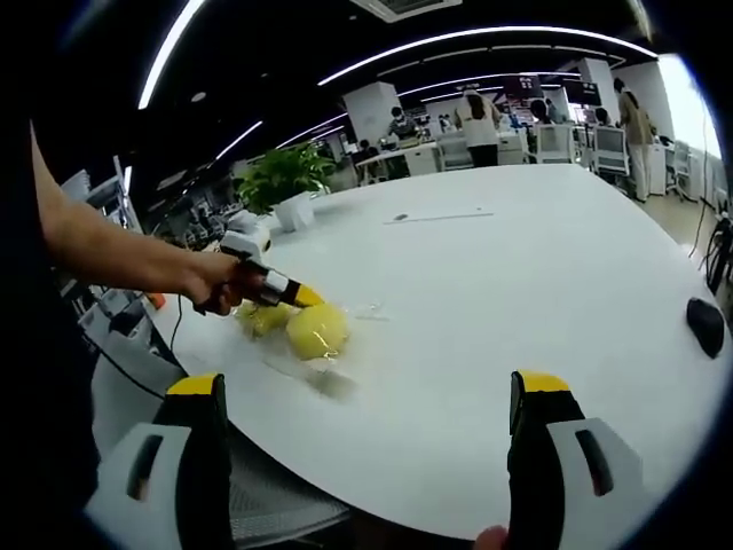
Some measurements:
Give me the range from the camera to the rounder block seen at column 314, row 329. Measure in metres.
The rounder block seen at column 314, row 329 appears at a camera distance of 0.282m.
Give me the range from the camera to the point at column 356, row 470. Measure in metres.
The point at column 356, row 470 appears at a camera distance of 0.156m.
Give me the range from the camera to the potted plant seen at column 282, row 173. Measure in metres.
The potted plant seen at column 282, row 173 appears at a camera distance of 0.772m.
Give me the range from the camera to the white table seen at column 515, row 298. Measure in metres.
The white table seen at column 515, row 298 appears at a camera distance of 0.267m.
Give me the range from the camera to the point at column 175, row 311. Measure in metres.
The point at column 175, row 311 appears at a camera distance of 0.628m.
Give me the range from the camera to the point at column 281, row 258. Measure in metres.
The point at column 281, row 258 appears at a camera distance of 0.672m.
